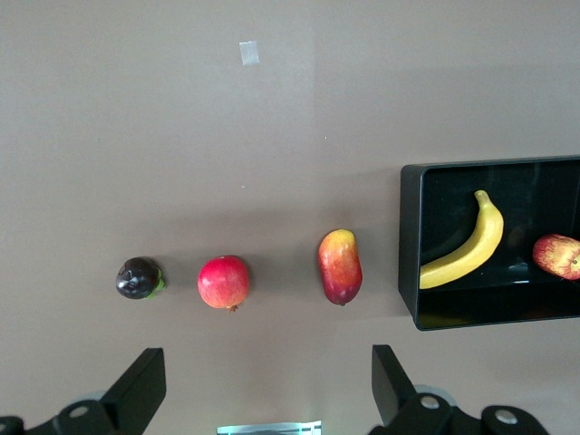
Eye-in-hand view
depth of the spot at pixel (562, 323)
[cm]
approx. 64.2 cm
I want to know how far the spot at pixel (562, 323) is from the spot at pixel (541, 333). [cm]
approx. 4.1 cm
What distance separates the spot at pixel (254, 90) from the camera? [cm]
approx. 50.3 cm
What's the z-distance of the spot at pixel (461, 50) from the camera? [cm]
approx. 50.7 cm
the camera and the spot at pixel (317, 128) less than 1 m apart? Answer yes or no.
yes
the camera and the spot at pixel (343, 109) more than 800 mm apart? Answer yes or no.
no
